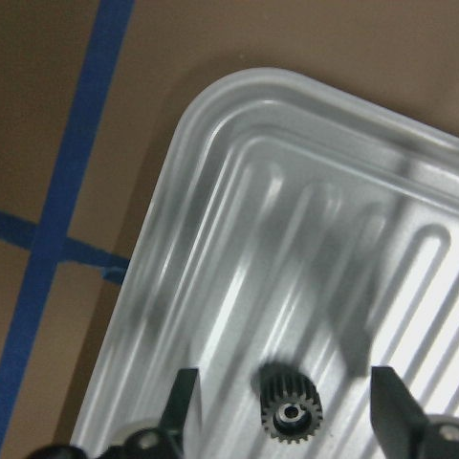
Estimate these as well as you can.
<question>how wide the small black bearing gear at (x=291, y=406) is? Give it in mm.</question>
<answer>Somewhere near 20 mm.</answer>
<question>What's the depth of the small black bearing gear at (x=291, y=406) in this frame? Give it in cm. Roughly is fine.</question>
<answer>Its depth is about 16 cm.</answer>
